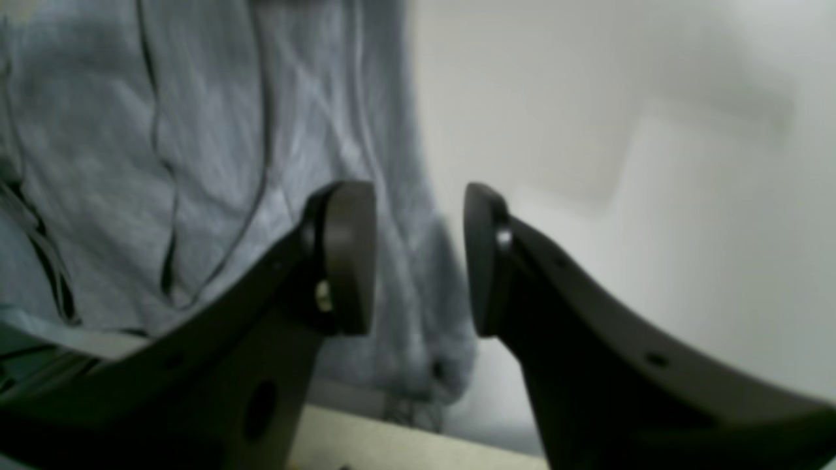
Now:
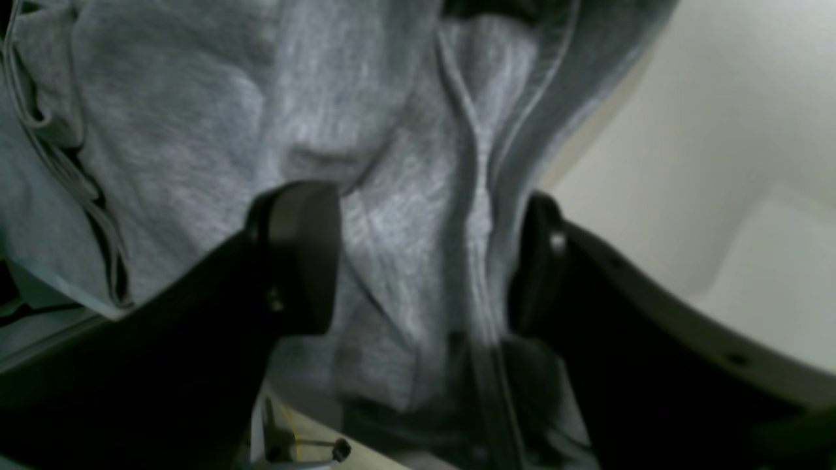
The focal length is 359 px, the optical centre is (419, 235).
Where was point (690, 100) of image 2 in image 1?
[435, 66]
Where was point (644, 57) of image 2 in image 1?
[400, 42]
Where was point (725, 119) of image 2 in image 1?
[458, 75]
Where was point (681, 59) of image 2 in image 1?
[423, 40]
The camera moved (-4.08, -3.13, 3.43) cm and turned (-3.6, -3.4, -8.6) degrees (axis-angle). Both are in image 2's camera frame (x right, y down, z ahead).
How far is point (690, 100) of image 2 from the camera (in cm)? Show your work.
Match in image 1: (435, 66)
Lens distortion: small
Corrected for the turn = (435, 66) rotated by (3.6, 3.4, 8.6) degrees = (485, 43)
Disparity in x = 485 - 690 = -205 px
Pixels from centre = 485 - 419 = 66 px
Depth = (focal length * move right - pixels from centre * move ahead) / disparity = (359 * (-4.08) - 66 * 3.43) / (-205) = (-1464.72 - 226.38) / (-205) = -1691.1 / (-205) = 8.2 cm
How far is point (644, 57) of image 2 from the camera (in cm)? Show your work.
Match in image 1: (400, 42)
Lens distortion: small
Corrected for the turn = (400, 42) rotated by (3.6, 3.4, 8.6) degrees = (453, 13)
Disparity in x = 453 - 644 = -191 px
Pixels from centre = 453 - 419 = 34 px
Depth = (focal length * move right - pixels from centre * move ahead) / disparity = (359 * (-4.08) - 34 * 3.43) / (-191) = (-1464.72 - 116.62) / (-191) = -1581.34 / (-191) = 8.3 cm
